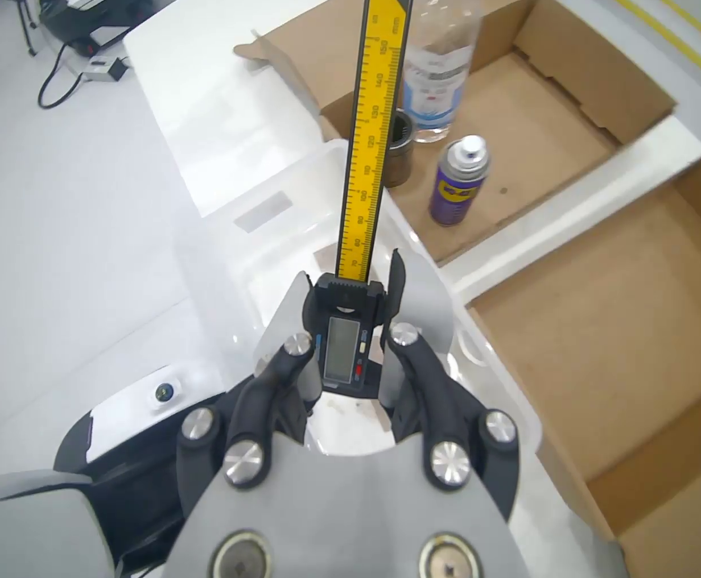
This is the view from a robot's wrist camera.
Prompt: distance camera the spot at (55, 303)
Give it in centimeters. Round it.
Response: 124 centimeters

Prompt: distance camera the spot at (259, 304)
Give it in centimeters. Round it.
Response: 33 centimeters

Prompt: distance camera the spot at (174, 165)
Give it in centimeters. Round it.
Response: 130 centimeters

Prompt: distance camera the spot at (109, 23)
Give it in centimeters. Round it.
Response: 150 centimeters

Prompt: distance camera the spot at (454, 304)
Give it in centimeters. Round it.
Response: 21 centimeters

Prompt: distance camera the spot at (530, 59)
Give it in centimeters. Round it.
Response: 33 centimeters

